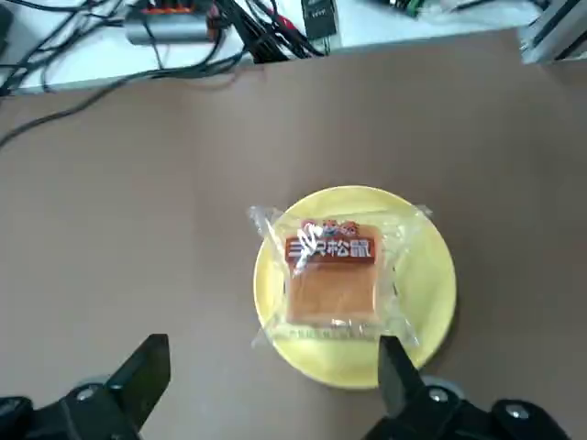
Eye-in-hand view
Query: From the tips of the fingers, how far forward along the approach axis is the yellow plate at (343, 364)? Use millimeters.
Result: 168
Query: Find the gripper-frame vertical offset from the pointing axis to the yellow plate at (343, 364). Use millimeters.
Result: down 103
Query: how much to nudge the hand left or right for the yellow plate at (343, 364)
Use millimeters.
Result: right 51
